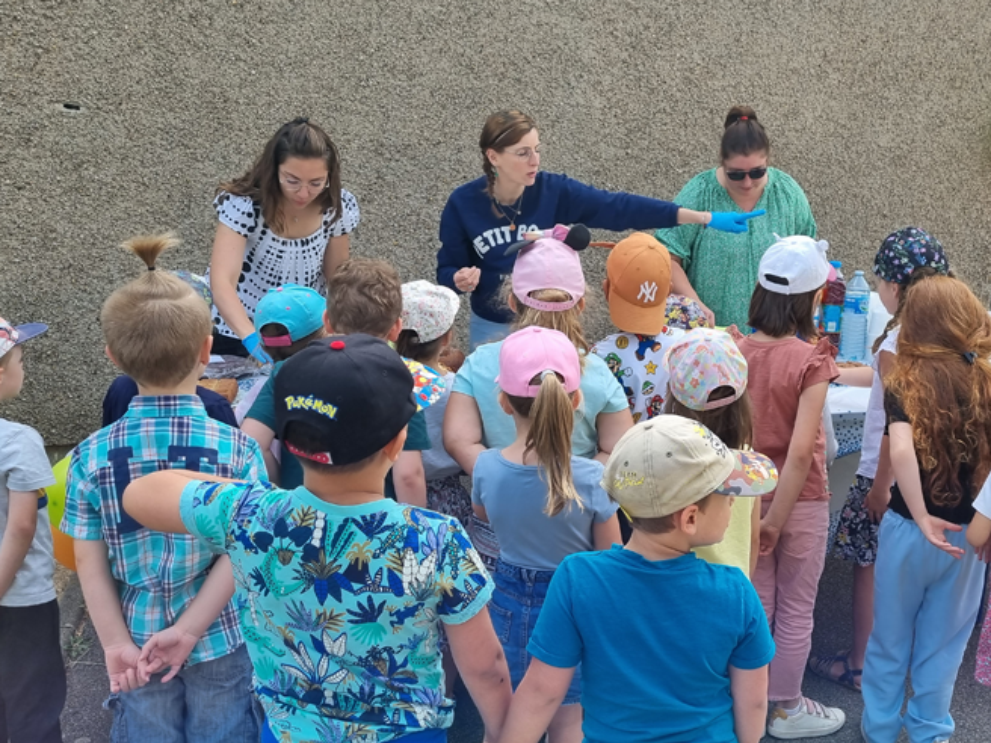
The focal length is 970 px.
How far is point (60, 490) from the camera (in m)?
2.85
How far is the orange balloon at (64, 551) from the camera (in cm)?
288.3
